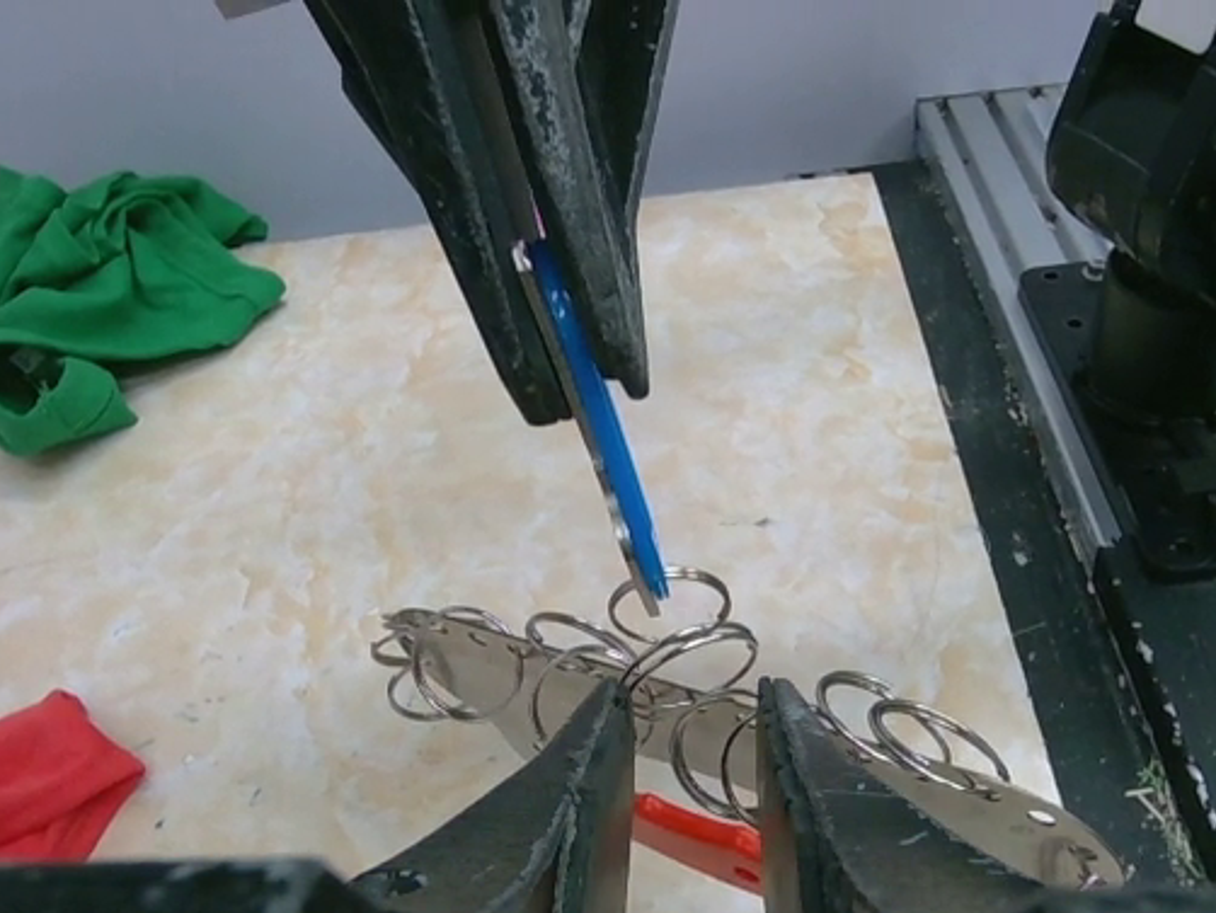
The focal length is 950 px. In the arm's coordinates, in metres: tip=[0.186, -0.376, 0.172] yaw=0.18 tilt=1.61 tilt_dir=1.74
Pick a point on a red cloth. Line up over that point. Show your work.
Red cloth: pixel (35, 785)
Where the gripper would land: (696, 704)
Offset right in the picture ≈ -0.247 m
Offset up in the picture ≈ 0.073 m, after correcting for the viewing angle (in raw pixels, the point is below the landing spot)
Picture right, in the arm's axes = (cos(yaw), sin(yaw)) = (cos(0.18), sin(0.18)) = (0.984, 0.179)
Picture up, in the arm's axes = (-sin(yaw), cos(yaw)) = (-0.179, 0.984)
Move = offset right × picture right + offset up × picture up = -0.247 × (0.984, 0.179) + 0.073 × (-0.179, 0.984) = (-0.256, 0.028) m
Goal = tip + move = (0.186, -0.376) + (-0.256, 0.028) = (-0.070, -0.348) m
Length of the move = √((-0.256)² + 0.028²) = 0.258 m
Lined up already (within 0.02 m)? 0.258 ≥ 0.02, so no
